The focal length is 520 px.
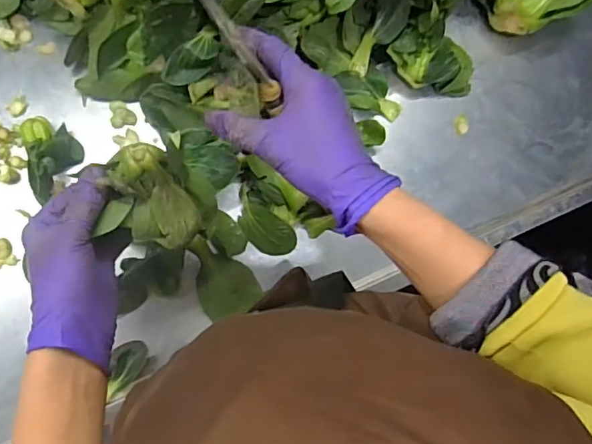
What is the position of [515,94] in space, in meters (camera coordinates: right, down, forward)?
(0.263, -0.150, 0.662)

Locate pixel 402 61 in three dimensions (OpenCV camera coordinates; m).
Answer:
(0.115, -0.173, 0.596)

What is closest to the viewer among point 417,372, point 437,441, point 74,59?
point 437,441

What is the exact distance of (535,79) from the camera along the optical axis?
2.186ft

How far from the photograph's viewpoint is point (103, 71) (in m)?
0.549

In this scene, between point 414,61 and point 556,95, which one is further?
point 556,95

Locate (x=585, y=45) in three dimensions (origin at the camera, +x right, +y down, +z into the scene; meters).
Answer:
(0.346, -0.208, 0.673)

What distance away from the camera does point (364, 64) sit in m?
0.607

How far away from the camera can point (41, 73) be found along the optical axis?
572 millimetres

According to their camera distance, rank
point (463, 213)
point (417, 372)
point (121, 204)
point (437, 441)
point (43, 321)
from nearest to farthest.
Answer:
point (437, 441), point (417, 372), point (43, 321), point (121, 204), point (463, 213)

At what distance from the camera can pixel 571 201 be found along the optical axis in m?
0.633

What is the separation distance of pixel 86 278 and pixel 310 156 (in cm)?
18.0

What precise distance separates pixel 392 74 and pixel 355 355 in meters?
0.422

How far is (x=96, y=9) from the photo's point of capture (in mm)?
531

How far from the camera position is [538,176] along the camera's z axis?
64.7cm

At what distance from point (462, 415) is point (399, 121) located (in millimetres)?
447

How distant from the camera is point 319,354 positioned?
30.2cm

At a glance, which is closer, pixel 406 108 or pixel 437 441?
pixel 437 441

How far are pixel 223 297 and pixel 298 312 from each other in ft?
0.637

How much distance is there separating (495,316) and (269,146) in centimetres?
19.0

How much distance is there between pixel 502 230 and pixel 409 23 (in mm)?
254

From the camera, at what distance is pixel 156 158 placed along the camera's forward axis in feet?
1.249
